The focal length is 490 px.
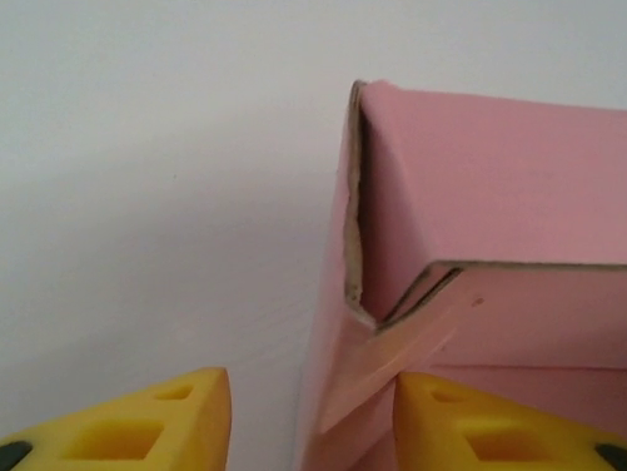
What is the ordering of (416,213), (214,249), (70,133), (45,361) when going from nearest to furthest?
(416,213), (45,361), (214,249), (70,133)

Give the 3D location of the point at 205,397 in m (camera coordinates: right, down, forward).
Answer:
(-0.017, 0.025, 0.078)

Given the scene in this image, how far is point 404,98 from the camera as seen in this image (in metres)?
0.080

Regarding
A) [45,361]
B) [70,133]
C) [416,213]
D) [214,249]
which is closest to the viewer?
[416,213]

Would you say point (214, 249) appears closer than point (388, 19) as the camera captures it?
Yes

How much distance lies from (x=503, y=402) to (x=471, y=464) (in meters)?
0.019

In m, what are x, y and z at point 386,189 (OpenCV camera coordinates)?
(0.011, -0.007, 0.073)

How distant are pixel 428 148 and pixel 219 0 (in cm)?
23.1

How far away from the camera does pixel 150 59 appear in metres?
0.229

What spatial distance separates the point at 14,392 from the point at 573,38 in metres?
0.310

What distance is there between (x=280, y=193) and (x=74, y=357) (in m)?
0.091

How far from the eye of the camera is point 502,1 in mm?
286

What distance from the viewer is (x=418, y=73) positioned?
241mm

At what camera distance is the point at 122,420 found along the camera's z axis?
0.236 feet

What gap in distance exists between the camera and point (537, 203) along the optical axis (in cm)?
6.9

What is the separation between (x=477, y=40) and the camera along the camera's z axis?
0.858 ft

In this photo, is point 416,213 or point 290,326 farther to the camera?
point 290,326

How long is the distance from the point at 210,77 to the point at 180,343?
5.08 inches

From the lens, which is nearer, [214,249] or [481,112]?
[481,112]

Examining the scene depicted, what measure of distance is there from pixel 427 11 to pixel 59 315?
0.241 m

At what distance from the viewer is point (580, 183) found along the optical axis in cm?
7.3

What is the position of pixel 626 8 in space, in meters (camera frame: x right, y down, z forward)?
(0.194, -0.140, 0.294)

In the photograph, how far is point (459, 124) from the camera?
3.04 inches
